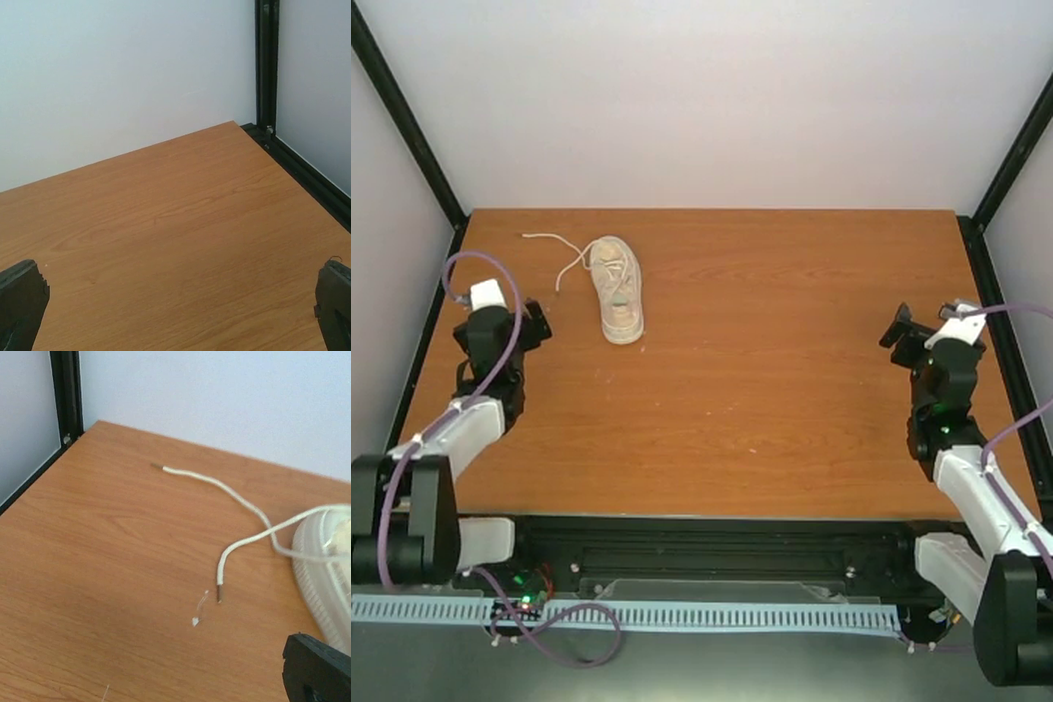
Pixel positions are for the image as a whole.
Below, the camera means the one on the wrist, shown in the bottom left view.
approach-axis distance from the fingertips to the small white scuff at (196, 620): 14.4 cm
